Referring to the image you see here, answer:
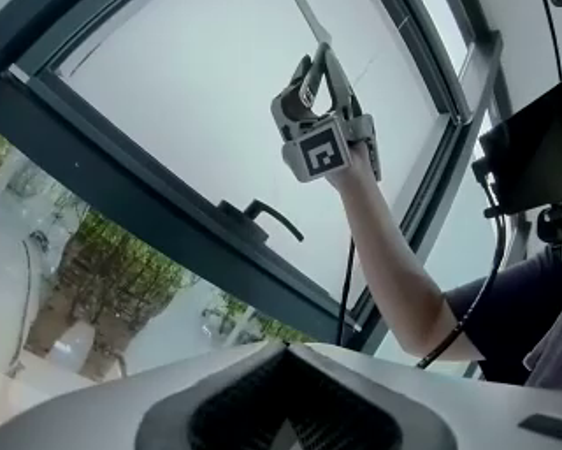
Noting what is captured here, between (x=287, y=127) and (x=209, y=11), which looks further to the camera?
(x=209, y=11)

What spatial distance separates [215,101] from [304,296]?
416 millimetres

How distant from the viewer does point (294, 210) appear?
1.852 ft

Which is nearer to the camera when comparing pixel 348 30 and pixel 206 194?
pixel 206 194

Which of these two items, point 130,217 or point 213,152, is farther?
point 213,152

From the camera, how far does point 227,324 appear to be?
2.068 ft

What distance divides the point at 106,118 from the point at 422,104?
2.894ft

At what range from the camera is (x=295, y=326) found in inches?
21.65

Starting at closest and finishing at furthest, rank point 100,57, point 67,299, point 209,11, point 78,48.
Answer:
point 78,48, point 100,57, point 209,11, point 67,299

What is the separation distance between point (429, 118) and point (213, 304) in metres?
0.892

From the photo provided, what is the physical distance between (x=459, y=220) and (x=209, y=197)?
108.0 cm

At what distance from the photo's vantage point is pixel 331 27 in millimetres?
530

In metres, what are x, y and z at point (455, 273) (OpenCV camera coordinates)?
(0.827, 0.236, 1.117)

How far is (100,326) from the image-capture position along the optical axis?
512 mm

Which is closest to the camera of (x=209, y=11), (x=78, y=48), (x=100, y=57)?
(x=78, y=48)

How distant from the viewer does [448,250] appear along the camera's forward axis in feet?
3.341

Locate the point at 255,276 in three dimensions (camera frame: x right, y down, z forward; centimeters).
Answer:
(-4.6, 9.3, 47.0)

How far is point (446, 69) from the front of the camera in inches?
25.26

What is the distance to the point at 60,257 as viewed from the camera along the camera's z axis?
0.459 metres

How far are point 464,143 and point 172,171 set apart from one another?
866mm

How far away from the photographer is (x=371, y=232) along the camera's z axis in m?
0.304

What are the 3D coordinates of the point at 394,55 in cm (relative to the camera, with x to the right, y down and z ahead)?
(33.3, -49.7, 65.9)

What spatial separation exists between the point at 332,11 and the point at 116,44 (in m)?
0.491
